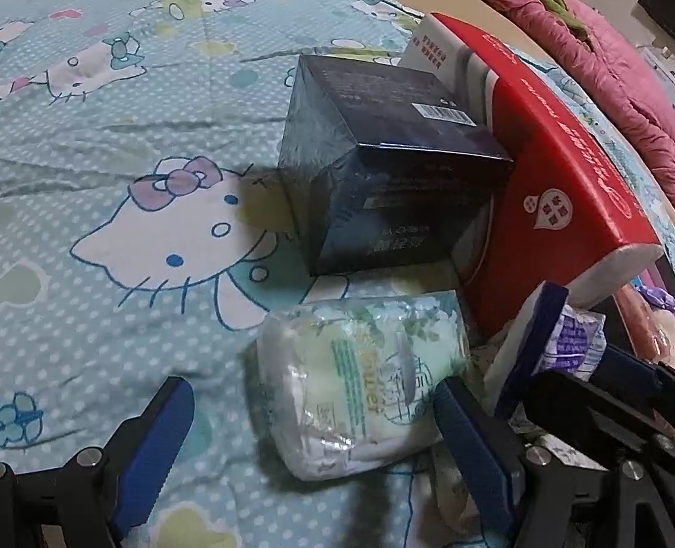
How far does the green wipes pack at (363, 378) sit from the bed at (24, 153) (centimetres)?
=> 18.5
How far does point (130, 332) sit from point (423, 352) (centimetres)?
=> 10.0
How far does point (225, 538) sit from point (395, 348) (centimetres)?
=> 8.3
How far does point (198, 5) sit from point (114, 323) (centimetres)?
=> 29.2
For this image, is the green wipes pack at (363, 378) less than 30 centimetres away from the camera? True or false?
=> true
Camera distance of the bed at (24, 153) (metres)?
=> 0.121
